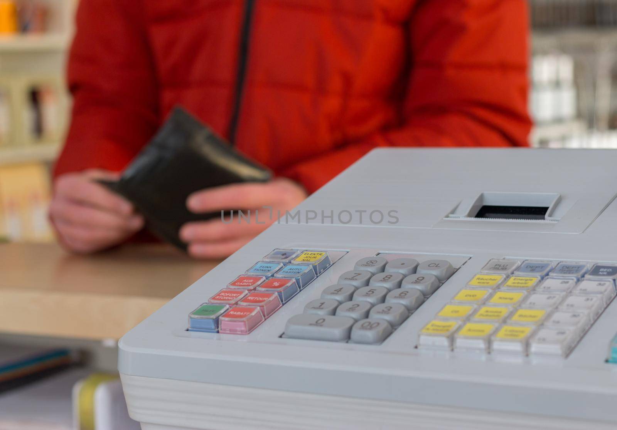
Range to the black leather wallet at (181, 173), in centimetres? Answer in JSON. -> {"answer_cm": 96.2}
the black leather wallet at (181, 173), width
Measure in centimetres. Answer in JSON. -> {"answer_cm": 9.3}
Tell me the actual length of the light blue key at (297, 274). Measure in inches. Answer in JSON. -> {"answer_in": 0.8}
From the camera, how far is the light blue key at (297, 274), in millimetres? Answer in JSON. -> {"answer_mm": 596}
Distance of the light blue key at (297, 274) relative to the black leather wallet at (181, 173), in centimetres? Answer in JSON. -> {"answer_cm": 38.4}
